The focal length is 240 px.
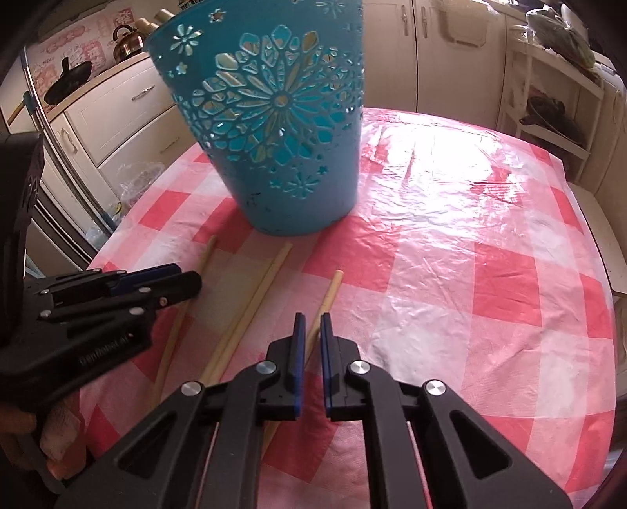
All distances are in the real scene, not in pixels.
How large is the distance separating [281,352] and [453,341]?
0.299 feet

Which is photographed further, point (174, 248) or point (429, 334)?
point (174, 248)

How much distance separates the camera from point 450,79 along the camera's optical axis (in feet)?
2.063

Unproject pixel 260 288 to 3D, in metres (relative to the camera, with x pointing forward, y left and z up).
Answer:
(0.153, 0.034, -0.017)

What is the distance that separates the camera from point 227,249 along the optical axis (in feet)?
0.588

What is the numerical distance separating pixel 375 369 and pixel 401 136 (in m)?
0.252

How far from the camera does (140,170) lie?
78.6cm

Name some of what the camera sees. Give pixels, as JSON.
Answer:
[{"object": "kettle", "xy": [127, 39]}]

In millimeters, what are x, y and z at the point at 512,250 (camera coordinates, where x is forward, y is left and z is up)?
(132, -145, 9)

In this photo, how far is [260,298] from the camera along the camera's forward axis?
14.8 centimetres

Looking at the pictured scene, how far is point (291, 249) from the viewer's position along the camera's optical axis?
0.168m

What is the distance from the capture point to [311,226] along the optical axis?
0.168 metres

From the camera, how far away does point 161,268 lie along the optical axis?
0.498 feet

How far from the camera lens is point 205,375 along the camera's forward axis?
0.401 ft

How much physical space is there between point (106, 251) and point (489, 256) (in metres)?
0.379

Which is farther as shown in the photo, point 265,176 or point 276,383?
point 265,176

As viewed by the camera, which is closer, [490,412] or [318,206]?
[490,412]

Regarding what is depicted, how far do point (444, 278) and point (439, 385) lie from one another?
8.5 cm
